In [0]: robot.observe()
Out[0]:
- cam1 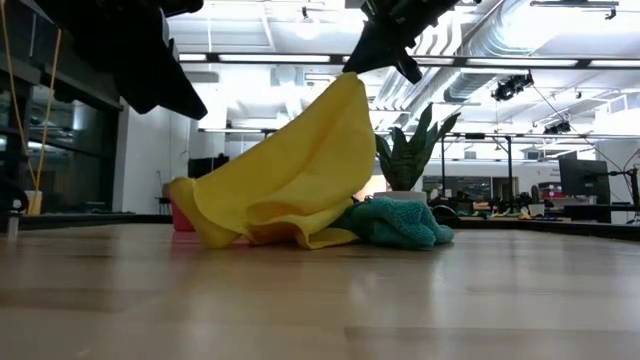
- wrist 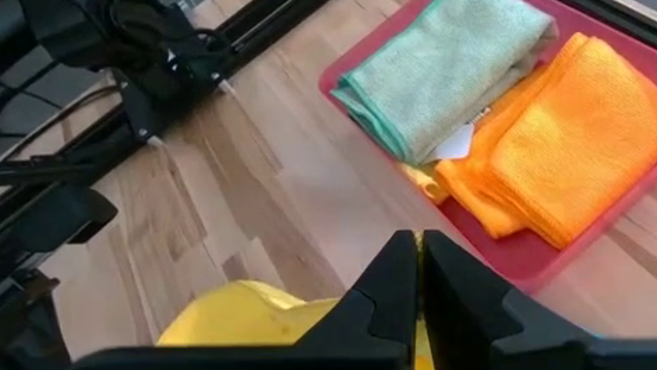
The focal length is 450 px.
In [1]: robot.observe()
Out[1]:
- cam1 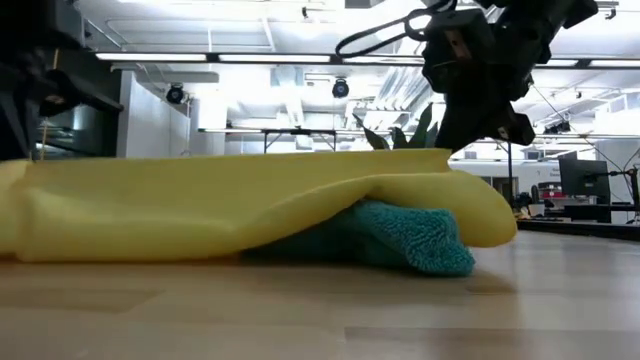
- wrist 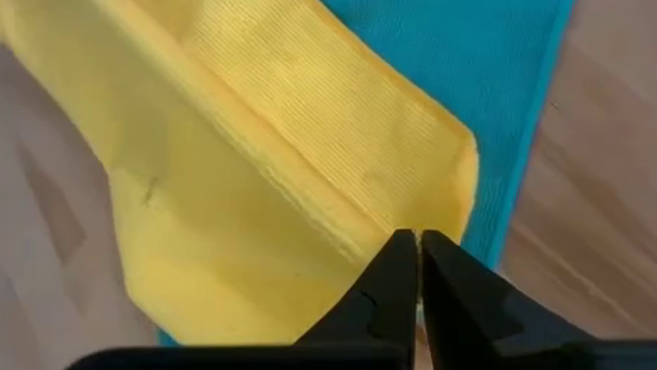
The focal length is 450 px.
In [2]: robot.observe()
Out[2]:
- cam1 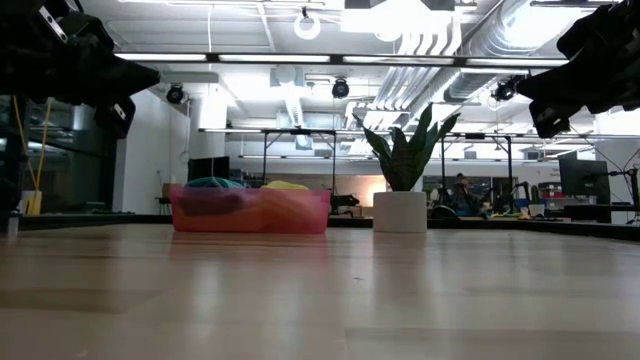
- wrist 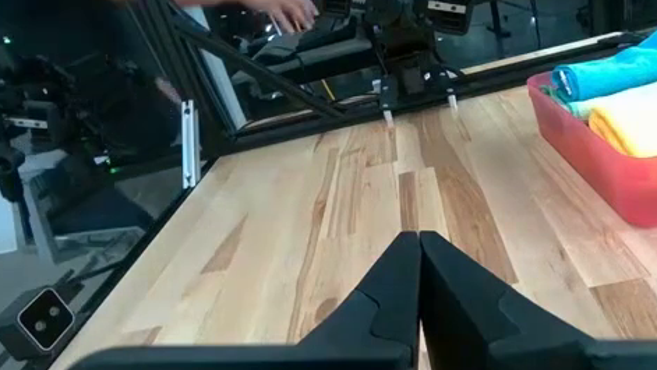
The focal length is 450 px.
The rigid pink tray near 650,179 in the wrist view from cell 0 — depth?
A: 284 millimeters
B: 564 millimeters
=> A
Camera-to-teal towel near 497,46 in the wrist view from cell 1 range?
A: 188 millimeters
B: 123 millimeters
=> A
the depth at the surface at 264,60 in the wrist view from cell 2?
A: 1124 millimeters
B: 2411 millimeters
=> A
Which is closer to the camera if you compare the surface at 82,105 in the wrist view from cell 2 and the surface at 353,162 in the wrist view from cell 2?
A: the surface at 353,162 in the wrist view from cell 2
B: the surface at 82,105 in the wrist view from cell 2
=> A
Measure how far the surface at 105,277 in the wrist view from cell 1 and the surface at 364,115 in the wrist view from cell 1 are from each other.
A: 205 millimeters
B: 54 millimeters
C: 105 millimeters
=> A
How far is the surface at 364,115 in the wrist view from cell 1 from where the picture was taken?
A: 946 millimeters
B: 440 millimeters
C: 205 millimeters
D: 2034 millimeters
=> C
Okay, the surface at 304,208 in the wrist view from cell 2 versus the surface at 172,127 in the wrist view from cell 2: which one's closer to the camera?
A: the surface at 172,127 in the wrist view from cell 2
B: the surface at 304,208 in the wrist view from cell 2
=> B
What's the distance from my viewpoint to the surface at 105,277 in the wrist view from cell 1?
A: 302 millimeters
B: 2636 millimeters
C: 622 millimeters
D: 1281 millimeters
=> A
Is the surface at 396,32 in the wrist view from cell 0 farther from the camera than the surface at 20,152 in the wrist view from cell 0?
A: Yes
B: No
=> B
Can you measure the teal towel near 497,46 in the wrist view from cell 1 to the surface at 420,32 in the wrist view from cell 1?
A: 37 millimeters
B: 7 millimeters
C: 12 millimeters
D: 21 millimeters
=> A
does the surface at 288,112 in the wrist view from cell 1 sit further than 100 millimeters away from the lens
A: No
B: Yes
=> B
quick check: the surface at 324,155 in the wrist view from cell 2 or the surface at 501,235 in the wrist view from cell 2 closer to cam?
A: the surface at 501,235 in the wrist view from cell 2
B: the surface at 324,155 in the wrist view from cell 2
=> A
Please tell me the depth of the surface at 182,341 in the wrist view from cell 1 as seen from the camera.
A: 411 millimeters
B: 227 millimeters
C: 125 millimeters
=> B
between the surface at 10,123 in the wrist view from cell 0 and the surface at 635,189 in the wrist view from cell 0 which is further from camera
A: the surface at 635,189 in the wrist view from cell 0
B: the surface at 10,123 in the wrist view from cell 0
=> B
